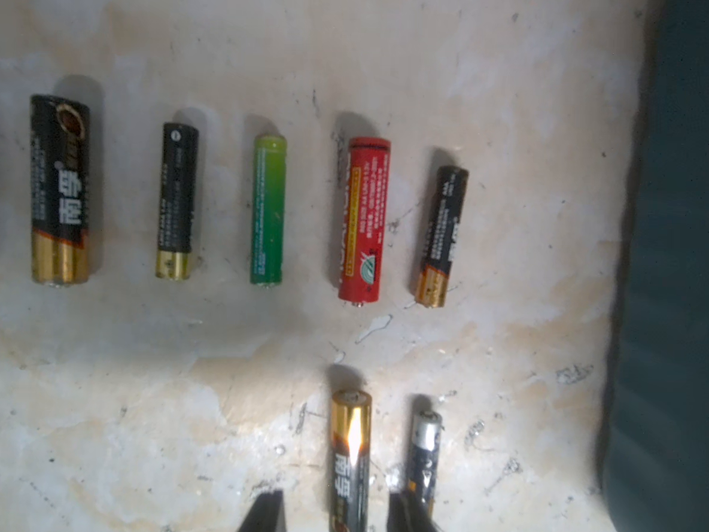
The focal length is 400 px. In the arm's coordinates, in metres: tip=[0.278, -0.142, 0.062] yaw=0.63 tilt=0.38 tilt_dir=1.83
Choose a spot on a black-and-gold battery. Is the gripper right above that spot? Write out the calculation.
Black-and-gold battery: at (349, 476)
Spot straight below the gripper: (330, 430)
Offset right in the image ≈ 0.006 m
Offset up in the image ≈ -0.014 m
Image right, in the arm's axes = (cos(yaw), sin(yaw)) = (cos(0.63), sin(0.63)) = (0.808, 0.589)
Image up, in the arm's axes = (-sin(yaw), cos(yaw)) = (-0.589, 0.808)
Move = offset right · image right + offset up · image up = 0.006 · (0.808, 0.589) + (-0.014) · (-0.589, 0.808) = (0.013, -0.008) m
New position = tip + move = (0.278, -0.142) + (0.013, -0.008) = (0.291, -0.150) m
Distance to move = √(0.013² + (-0.008)²) = 0.015 m
Lined up (within 0.02 m)? 0.015 < 0.02, so yes
